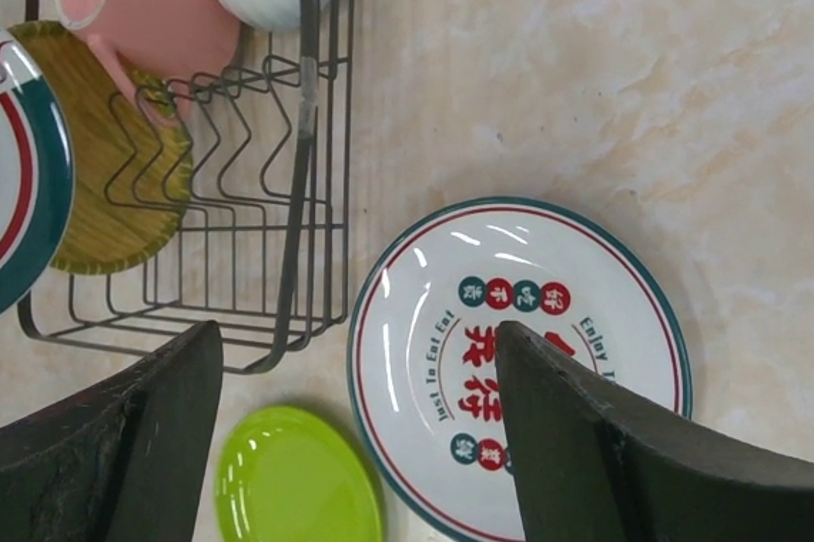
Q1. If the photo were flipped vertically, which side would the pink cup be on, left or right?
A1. left

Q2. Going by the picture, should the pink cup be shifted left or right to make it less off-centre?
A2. right

